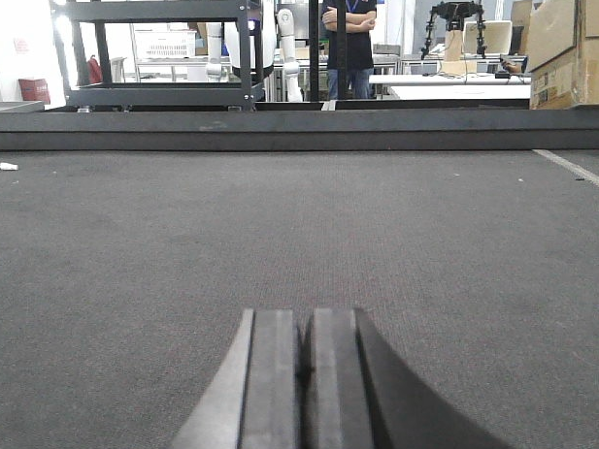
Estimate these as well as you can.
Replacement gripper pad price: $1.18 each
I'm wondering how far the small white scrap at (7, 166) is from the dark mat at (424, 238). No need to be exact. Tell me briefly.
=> Straight line: 0.78 m.
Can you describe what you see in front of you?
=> A wide, dark grey textured surface stretches out ahead of my gripper and is mostly bare. Beyond its far edge is a workspace with dark frames, tables, robotic equipment and cardboard boxes. A person in a dark top is standing there with their arms folded, and their head is out of view.
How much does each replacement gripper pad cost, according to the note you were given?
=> Each replacement gripper pad costs $1.18.
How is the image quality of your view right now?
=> The view is evenly lit and reasonably clear, though the gripper close to the camera looks blurry.
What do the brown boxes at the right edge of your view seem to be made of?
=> Cardboard.
